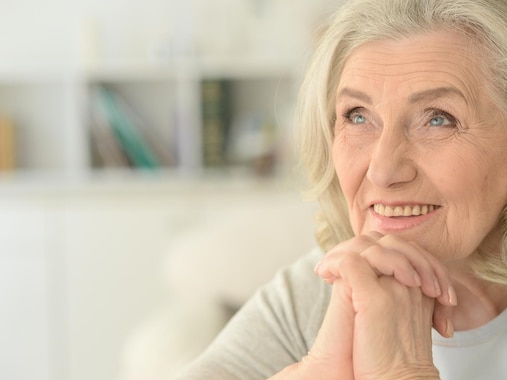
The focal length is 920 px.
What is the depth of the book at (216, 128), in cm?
402.7
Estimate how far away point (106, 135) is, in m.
4.043
